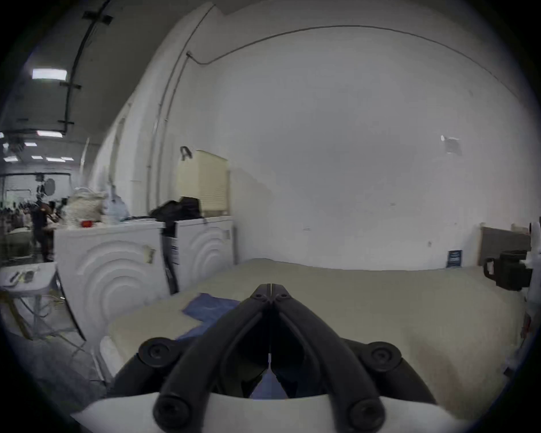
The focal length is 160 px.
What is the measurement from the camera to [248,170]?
4.436ft

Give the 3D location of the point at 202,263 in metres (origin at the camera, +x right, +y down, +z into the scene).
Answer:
(-0.438, 0.297, 0.956)

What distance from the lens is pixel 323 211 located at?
1.127 m

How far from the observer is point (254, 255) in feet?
4.450

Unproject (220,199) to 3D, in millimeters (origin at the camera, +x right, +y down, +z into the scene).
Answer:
(-406, -142, 1283)

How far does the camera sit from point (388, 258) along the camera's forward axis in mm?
938

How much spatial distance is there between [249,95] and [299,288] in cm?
169.8

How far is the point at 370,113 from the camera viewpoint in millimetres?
934

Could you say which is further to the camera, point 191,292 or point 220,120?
point 220,120

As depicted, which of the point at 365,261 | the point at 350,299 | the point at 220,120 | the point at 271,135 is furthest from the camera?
the point at 220,120

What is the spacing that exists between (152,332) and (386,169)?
59.82 inches

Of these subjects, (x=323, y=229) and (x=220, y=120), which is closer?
(x=323, y=229)

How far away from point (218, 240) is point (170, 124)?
4.902 ft

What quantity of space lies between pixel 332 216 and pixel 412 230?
624mm

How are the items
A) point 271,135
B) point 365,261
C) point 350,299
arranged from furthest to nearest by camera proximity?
point 271,135, point 365,261, point 350,299

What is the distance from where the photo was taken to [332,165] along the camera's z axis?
108.3 cm

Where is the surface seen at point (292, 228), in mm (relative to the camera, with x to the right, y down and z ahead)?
(168, 92, 1221)

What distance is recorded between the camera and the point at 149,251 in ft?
2.030

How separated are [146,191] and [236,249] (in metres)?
1.088

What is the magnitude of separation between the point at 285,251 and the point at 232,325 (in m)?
1.212

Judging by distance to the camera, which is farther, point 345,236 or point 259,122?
point 259,122

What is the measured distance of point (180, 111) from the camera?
1.530m

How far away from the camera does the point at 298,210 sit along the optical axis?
3.929 feet
